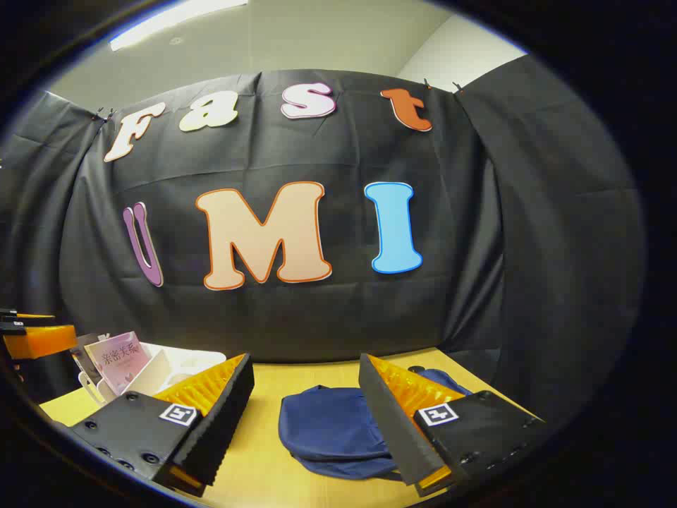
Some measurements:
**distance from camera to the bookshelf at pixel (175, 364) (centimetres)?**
33.3 cm

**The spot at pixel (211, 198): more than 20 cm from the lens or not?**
yes

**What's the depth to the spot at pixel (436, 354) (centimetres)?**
65.8 cm

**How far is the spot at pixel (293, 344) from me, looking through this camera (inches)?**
24.4 in

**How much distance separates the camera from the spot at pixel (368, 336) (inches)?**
25.9 in

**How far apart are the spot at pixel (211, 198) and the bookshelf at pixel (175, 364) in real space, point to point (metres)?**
0.504 m

